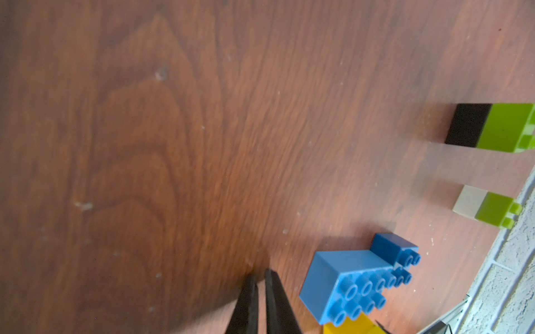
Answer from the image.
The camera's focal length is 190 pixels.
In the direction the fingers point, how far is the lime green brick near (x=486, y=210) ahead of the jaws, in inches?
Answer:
3.7 inches.
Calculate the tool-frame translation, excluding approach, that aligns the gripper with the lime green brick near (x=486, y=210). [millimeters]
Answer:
Right 233 millimeters / down 36 millimeters.
